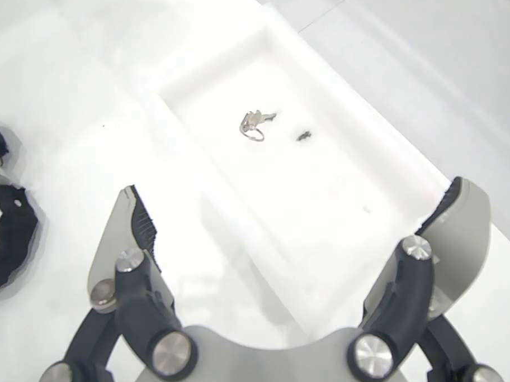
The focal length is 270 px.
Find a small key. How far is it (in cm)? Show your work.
Location: (254, 122)
Opposite edges: (248, 138), (261, 113)
Size in pixels = √((261 − 248)² + (138 − 113)²) = 28 px
Actual size ≈ 3.0 cm
Depth = focal length × actual size ÷ size in pixels = 270 × 3.0 ÷ 28 = 28.9 cm
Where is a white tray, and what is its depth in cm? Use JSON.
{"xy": [322, 92], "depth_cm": 24.9}
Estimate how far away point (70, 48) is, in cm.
29.3
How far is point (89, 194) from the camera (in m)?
0.254
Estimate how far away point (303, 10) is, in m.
1.073
